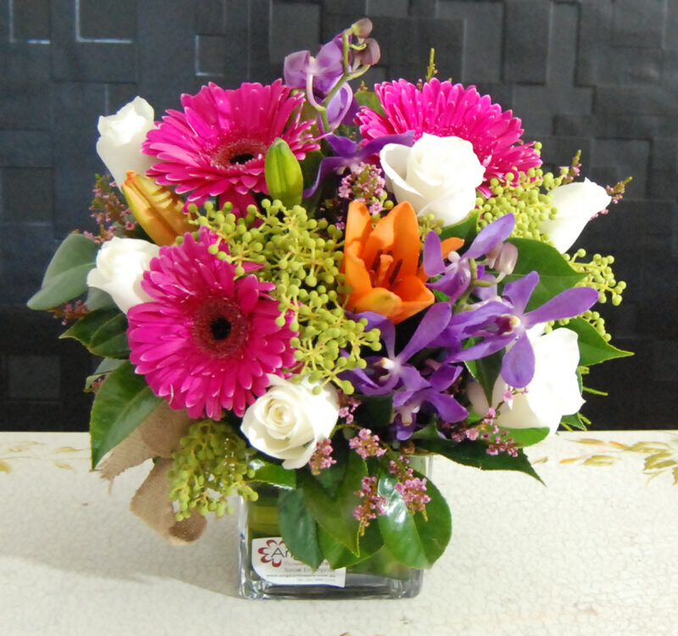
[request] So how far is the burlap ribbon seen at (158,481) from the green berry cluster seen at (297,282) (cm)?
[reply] 17.2 cm
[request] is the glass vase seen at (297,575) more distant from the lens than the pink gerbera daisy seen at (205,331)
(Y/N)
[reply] Y
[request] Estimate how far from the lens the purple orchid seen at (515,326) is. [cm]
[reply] 58.4 cm
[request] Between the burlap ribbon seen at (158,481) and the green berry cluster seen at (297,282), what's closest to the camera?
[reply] The green berry cluster
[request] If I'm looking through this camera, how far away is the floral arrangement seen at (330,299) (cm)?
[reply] 61.3 cm
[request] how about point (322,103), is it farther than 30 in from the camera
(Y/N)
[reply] N
